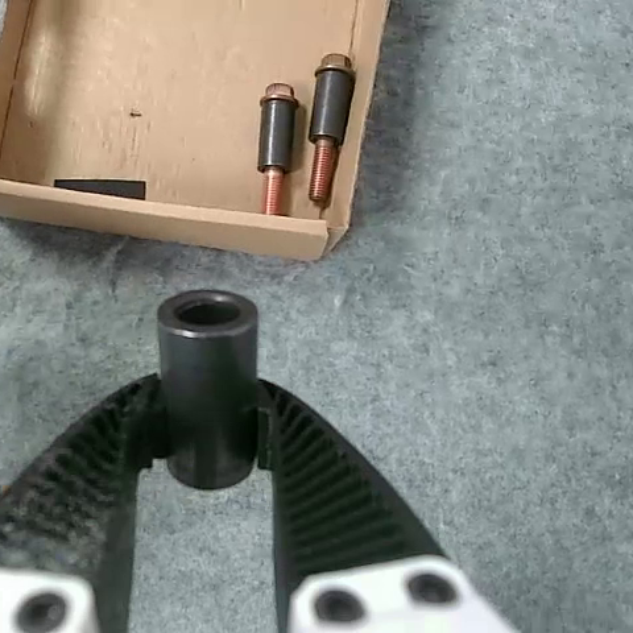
Query: For a two-finger grasp, how wide is the black sleeve, in metres? No need to be exact.
Result: 0.02
Query: What's your best estimate of how long the black sleeve is, in metres? No need to be exact.
Result: 0.04
Query: Estimate how far from the lens the black sleeve is. Use metres. No need to be exact.
Result: 0.12
Query: How far is the cardboard box from me, looking through this camera, in metres? No need to be exact.
Result: 0.27
Query: If you stretched a string from the cardboard box near [150, 218] straight to the black sleeve near [209, 356], how long would it be, in metres? No need to be exact.
Result: 0.16
